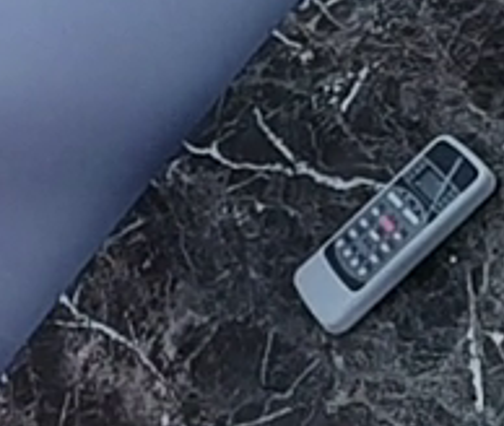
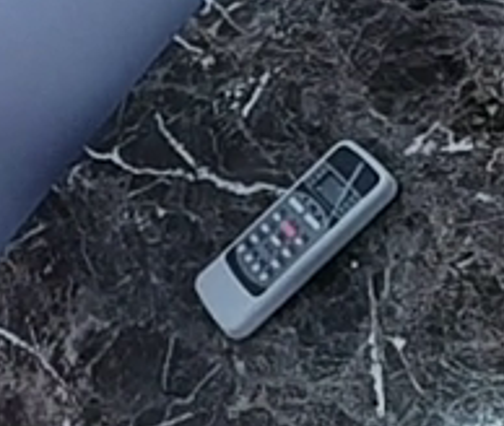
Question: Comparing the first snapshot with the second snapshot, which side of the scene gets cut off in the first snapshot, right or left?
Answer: Right

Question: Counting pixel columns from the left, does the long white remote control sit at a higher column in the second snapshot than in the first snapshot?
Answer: No

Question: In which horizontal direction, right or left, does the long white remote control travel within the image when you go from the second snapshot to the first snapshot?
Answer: Right

